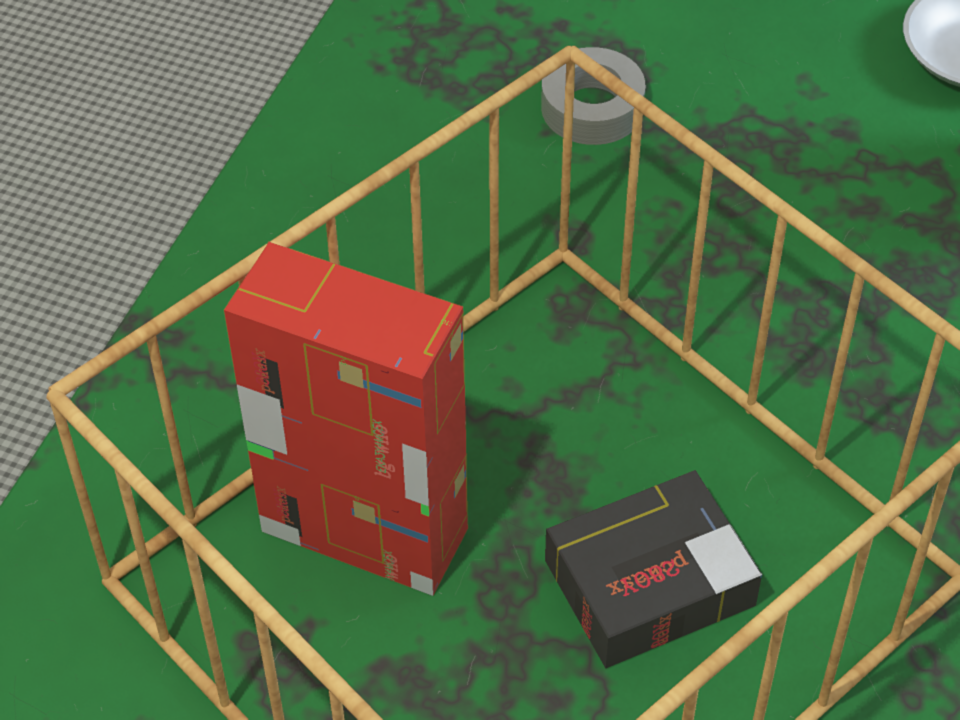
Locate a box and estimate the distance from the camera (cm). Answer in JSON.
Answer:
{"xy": [651, 568], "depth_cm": 92.4}

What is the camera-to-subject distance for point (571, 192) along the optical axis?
1.10 metres

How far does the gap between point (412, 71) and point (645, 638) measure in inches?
15.67

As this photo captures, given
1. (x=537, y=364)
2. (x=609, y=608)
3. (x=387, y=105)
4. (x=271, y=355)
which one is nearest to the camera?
(x=271, y=355)

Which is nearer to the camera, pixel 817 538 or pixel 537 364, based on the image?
pixel 817 538

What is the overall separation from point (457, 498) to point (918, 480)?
0.745 feet

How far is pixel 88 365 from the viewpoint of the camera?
840 mm

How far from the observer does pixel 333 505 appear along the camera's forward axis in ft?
3.03

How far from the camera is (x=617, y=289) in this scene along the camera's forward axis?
105.4cm

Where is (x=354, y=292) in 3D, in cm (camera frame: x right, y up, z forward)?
(-5.2, 2.8, 84.0)

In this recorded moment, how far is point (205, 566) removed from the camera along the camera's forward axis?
961 mm

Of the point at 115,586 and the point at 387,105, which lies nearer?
the point at 115,586

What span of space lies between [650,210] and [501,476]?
7.58 inches

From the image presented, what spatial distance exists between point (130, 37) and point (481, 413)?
1.16 metres

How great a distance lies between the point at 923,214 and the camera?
43.05 inches

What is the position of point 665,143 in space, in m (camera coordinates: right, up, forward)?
(0.104, 0.121, 1.127)

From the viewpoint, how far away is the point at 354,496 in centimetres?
90.9

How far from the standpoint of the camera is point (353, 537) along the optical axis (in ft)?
3.08
